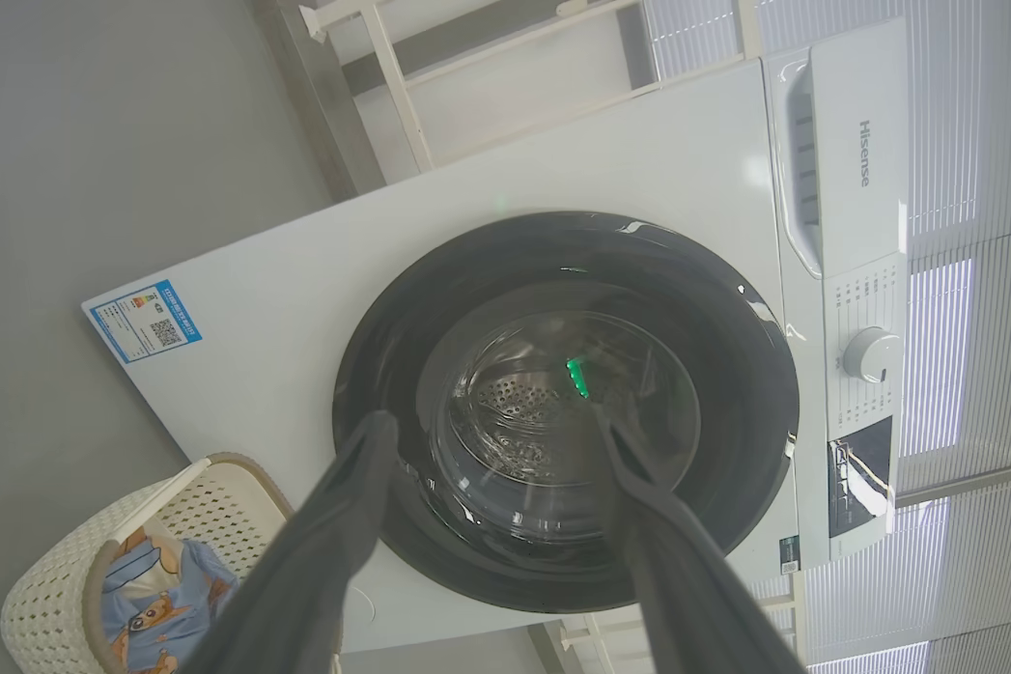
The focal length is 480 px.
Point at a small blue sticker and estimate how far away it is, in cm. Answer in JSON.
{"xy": [144, 320], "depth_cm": 47.3}
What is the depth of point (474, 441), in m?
0.56
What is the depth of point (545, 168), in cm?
39.9
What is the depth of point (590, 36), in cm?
105.4
